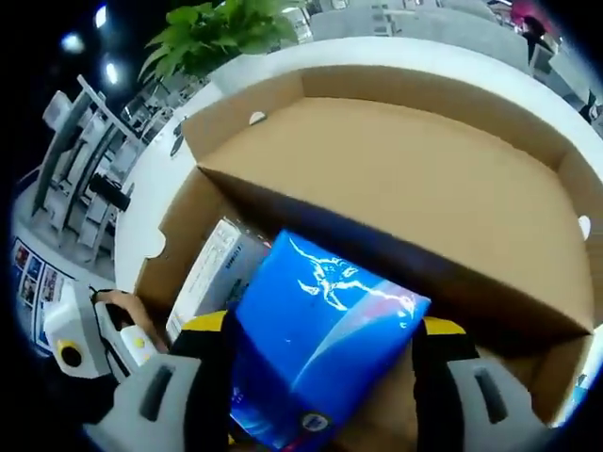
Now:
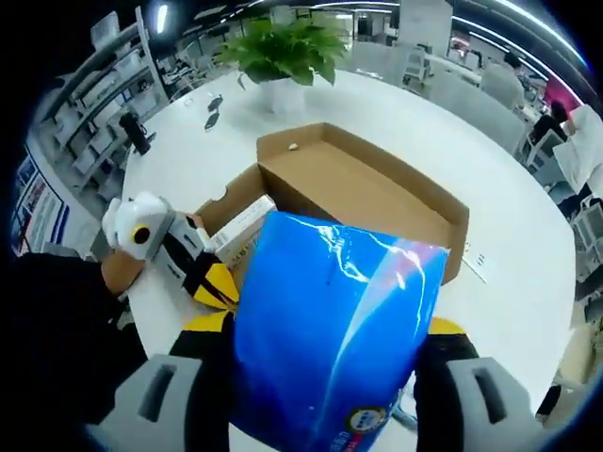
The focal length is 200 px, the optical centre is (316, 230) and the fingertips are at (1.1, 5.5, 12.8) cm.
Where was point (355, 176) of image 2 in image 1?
[386, 122]
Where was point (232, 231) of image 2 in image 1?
[185, 308]
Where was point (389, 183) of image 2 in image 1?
[442, 120]
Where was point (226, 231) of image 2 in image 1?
[179, 309]
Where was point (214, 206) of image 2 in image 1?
[154, 268]
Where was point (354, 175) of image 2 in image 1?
[383, 121]
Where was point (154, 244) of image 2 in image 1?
[97, 356]
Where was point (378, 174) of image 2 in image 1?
[416, 112]
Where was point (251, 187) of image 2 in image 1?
[204, 212]
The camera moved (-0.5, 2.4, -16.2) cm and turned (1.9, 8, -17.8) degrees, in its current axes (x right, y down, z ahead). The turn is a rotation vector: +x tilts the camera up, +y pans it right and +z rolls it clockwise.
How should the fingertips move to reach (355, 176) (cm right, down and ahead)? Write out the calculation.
Match in image 1: (386, 122)
Lens distortion: too large to triangulate
Estimated depth ≈ 30.1 cm
Right of the camera ≈ 6.2 cm
Down from the camera ≈ -8.5 cm
From the fingertips = (right, down, depth) - fingertips = (6.2, -8.5, 30.1) - (1.1, 5.5, 12.8) = (5.1, -14.0, 17.3) cm
Would the fingertips close on that exact spot? no
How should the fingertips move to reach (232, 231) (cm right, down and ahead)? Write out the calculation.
Match in image 1: (185, 308)
Lens distortion: too large to triangulate
Estimated depth ≈ 26.0 cm
Right of the camera ≈ -11.7 cm
Down from the camera ≈ 0.1 cm
From the fingertips = (right, down, depth) - fingertips = (-11.7, 0.1, 26.0) - (1.1, 5.5, 12.8) = (-12.8, -5.4, 13.2) cm
Would the fingertips close on that exact spot? no
